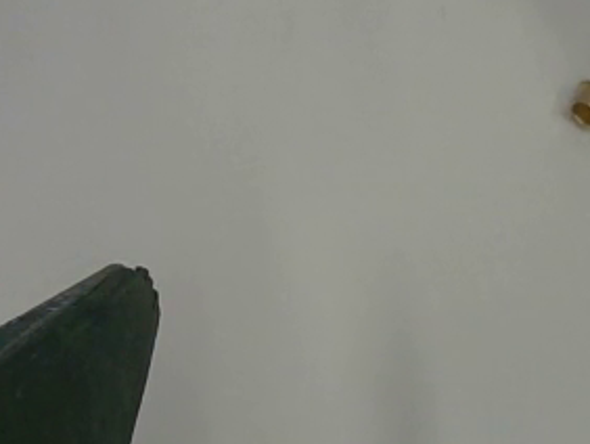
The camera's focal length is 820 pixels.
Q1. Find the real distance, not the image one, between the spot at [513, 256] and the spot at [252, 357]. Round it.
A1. Roughly 13cm.

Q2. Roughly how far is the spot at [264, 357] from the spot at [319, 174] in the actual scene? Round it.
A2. It's about 10cm.

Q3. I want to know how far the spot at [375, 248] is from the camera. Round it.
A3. It's 39cm away.

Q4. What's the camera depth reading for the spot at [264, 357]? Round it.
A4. I'd say 37cm.

